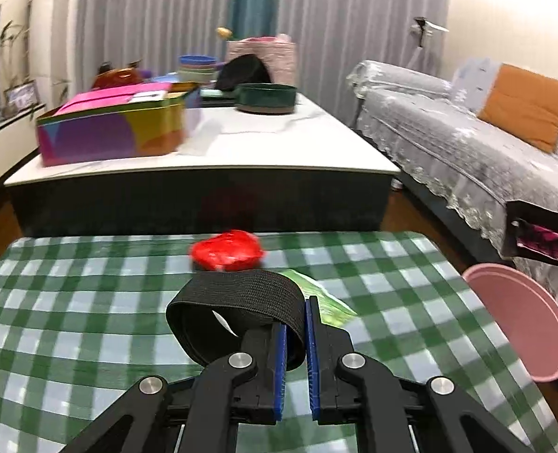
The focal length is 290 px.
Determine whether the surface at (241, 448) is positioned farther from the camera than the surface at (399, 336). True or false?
false

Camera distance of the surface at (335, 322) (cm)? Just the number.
26.6

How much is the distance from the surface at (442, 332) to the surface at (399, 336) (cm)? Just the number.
5.4

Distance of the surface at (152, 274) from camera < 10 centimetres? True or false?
false

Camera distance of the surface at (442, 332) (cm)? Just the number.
25.6

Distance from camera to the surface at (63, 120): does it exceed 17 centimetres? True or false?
true

